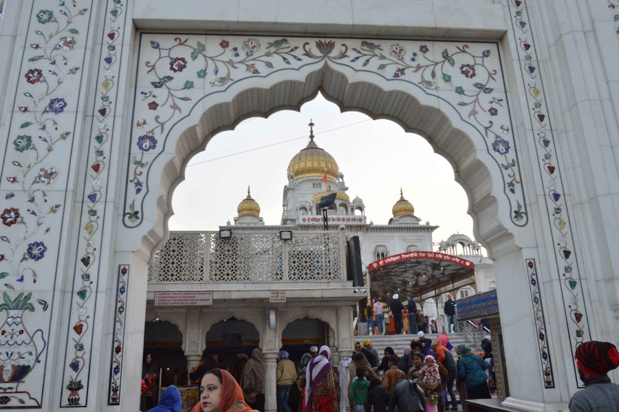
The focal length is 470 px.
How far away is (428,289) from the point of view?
1766 centimetres

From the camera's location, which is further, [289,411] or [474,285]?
[474,285]

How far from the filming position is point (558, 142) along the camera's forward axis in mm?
3930

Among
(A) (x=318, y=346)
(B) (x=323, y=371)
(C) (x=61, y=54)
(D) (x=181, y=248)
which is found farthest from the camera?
(A) (x=318, y=346)

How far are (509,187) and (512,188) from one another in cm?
3

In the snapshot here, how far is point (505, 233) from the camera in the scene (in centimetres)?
382

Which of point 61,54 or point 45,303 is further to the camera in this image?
point 61,54

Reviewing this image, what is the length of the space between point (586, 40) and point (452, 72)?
1114 millimetres

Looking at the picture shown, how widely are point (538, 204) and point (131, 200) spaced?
3.19 metres

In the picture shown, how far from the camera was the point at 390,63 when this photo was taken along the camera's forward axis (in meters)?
4.14

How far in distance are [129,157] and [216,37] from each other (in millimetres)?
1292

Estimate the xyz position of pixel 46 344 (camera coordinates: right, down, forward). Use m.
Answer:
(-1.71, 0.90, 3.06)

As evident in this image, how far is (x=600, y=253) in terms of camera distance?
3541mm

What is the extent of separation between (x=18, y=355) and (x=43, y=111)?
5.74 feet

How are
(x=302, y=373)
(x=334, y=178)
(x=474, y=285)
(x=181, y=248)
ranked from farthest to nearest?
(x=334, y=178)
(x=474, y=285)
(x=181, y=248)
(x=302, y=373)

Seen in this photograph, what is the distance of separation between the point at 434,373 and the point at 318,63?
3.19m

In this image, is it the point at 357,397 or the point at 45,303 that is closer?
the point at 45,303

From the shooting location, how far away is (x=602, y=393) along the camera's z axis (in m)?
1.92

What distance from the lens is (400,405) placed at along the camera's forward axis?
158 inches

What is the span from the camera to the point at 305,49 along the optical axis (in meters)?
4.12

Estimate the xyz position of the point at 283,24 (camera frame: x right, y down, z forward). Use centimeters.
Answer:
(-22, -154, 400)

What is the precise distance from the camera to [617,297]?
3338mm

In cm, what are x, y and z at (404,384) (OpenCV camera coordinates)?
(82, 154, 407)
